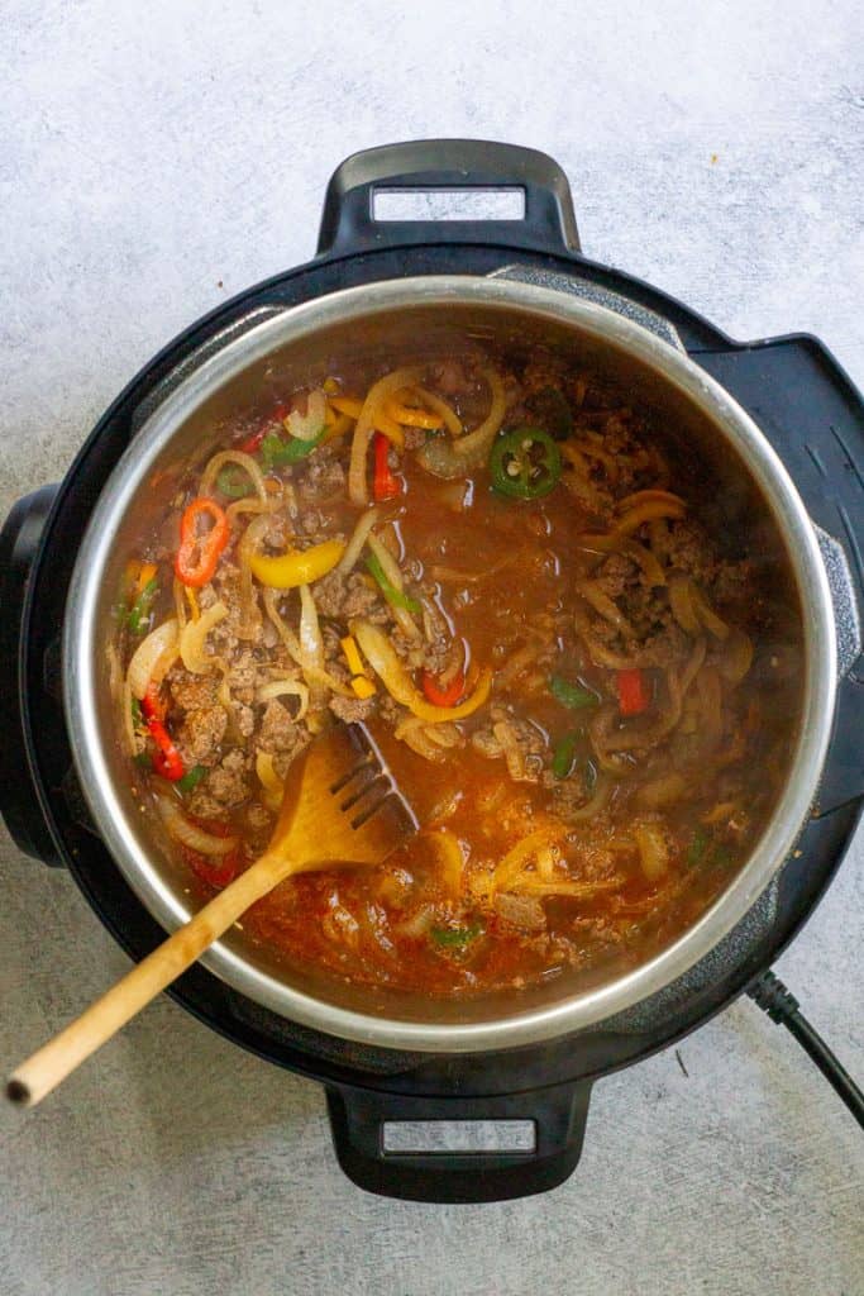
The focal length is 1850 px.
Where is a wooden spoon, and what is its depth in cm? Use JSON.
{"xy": [302, 842], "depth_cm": 60.0}
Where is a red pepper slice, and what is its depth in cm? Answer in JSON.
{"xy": [200, 543], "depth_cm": 62.7}
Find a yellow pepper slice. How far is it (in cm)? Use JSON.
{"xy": [297, 565], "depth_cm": 63.3}
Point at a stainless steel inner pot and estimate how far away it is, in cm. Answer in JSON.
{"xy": [395, 338], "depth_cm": 61.2}
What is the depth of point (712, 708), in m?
0.634
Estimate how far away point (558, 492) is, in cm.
64.1
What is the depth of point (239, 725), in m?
0.631
